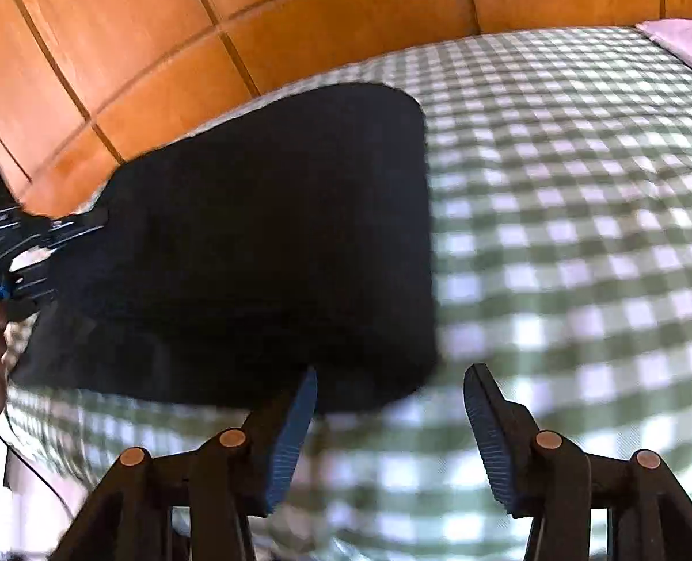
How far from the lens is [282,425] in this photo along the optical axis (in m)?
0.085

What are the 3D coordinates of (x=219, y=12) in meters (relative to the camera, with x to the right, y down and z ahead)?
(-0.220, -0.422, 0.420)

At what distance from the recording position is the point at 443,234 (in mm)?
198

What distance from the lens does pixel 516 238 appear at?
0.179 meters

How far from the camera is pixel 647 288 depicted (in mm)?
130

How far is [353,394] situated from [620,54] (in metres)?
0.484

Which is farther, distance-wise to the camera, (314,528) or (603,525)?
(314,528)

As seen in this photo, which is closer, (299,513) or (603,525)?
(603,525)

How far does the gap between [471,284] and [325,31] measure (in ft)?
1.592

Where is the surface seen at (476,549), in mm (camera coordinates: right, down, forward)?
(48, 108, 103)

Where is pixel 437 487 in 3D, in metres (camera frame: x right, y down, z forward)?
(0.034, 0.085, 0.123)

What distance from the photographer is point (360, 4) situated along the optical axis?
0.408 metres

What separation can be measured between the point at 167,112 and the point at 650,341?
0.761 meters

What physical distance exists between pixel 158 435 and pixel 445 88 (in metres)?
0.390

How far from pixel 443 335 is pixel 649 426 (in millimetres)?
109

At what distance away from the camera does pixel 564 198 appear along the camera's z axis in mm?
184

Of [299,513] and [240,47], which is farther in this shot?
[240,47]

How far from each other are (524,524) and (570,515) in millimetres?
79

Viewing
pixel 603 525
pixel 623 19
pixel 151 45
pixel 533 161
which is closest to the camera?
pixel 603 525

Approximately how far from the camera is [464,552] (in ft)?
0.344

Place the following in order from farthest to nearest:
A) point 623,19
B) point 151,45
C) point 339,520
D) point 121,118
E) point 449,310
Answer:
point 121,118, point 151,45, point 623,19, point 449,310, point 339,520

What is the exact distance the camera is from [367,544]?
12.0cm

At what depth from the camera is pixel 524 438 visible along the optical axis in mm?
72
